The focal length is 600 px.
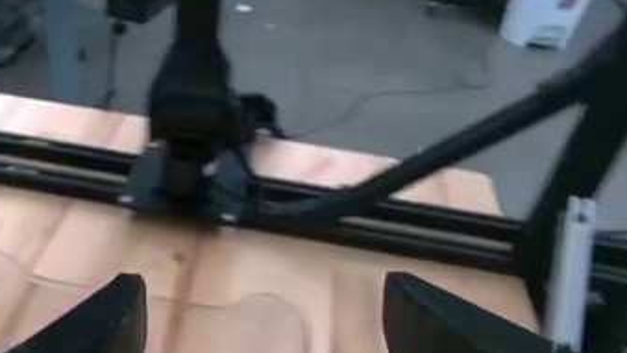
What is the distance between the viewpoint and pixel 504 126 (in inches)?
22.20

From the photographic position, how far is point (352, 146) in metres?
2.49

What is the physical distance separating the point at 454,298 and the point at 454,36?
3793 mm

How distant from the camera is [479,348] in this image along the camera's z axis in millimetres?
79

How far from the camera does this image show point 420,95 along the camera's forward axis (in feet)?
9.77

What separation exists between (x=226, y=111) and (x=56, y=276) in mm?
222

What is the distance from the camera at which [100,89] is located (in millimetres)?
2337

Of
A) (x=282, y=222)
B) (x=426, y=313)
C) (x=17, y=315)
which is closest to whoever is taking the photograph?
(x=426, y=313)

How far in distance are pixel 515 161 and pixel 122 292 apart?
8.039ft

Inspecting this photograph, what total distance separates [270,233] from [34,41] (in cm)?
240.0

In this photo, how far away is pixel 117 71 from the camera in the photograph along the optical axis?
2.50m

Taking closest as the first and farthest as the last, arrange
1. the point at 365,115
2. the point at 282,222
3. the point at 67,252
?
the point at 67,252, the point at 282,222, the point at 365,115

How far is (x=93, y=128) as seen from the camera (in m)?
0.73

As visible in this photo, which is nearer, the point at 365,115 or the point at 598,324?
the point at 598,324

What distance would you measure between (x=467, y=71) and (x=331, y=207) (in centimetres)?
285.0

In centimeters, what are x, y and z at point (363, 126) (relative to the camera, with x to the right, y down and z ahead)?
(19.8, -21.0, 262.9)

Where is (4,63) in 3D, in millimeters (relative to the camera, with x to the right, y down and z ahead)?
(-1306, -482, 2377)

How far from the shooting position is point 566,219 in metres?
0.60

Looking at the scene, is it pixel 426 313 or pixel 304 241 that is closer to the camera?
pixel 426 313

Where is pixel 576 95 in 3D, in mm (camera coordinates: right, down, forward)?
(215, -67, 542)

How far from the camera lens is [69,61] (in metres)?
2.10

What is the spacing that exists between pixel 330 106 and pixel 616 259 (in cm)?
209.9

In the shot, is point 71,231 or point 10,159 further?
point 10,159
